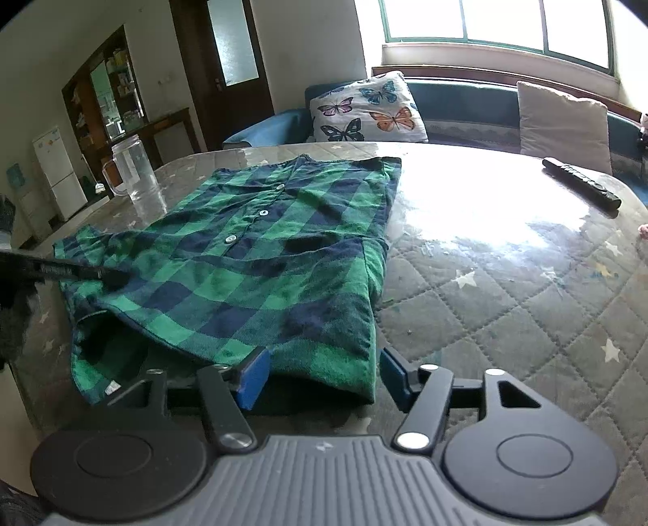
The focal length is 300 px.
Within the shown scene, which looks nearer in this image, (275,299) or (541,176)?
(275,299)

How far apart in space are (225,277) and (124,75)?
4102 millimetres

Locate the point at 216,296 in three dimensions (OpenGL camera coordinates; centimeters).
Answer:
(-9.7, -1.3, -26.0)

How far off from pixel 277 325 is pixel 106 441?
0.563 ft

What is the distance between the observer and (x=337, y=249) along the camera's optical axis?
0.260 m

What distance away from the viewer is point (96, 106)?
3125mm

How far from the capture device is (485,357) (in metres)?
0.180

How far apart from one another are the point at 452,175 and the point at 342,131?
126.8cm

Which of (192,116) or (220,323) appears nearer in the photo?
(220,323)

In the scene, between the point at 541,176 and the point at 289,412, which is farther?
the point at 541,176

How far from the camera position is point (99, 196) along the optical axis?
360.3 cm

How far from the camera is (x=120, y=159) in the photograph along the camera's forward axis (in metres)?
0.528

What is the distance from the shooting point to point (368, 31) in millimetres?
1579

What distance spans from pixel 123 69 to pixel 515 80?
4.071m

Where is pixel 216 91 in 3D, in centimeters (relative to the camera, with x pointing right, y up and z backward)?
(-105.8, 187.7, -239.6)

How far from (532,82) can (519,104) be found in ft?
1.986

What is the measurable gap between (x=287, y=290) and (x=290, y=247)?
0.075 meters

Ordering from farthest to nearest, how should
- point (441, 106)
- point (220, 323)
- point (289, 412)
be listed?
1. point (441, 106)
2. point (220, 323)
3. point (289, 412)

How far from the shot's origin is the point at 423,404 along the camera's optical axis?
7.2cm

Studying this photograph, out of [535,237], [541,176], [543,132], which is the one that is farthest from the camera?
[543,132]

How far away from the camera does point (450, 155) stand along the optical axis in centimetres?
46.5

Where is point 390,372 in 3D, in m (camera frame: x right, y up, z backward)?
(0.027, -0.036, -0.115)

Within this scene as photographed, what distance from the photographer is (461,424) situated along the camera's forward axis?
0.454 ft
